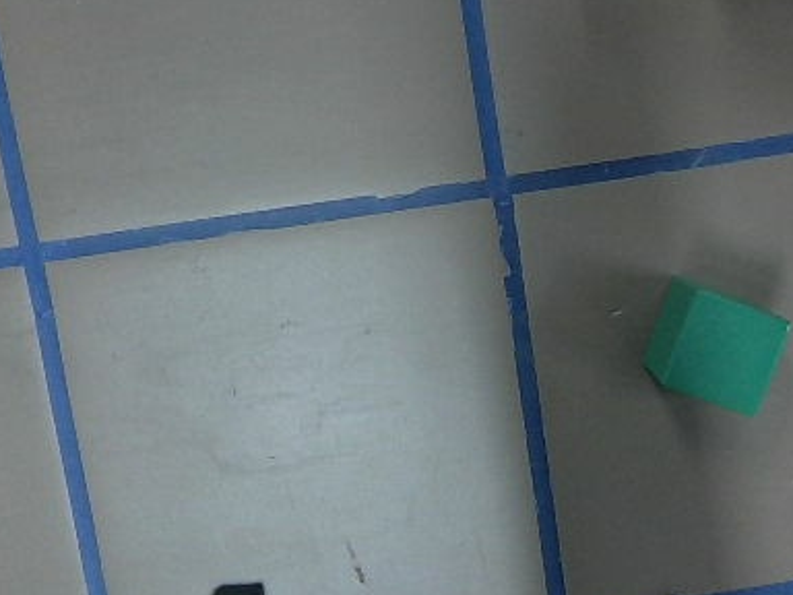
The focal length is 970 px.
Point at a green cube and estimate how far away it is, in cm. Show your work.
Pixel: (717, 346)
Edges: (697, 395), (733, 300)
Apparent size = √((733 - 697)² + (395 - 300)²) = 102 px
Physical size ≈ 4.7 cm
Distance from the camera = focal length · physical size / apparent size = 970 · 4.7 / 102 = 44.7 cm
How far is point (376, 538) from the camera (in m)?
0.510
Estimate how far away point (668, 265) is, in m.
0.494
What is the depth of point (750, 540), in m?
0.520
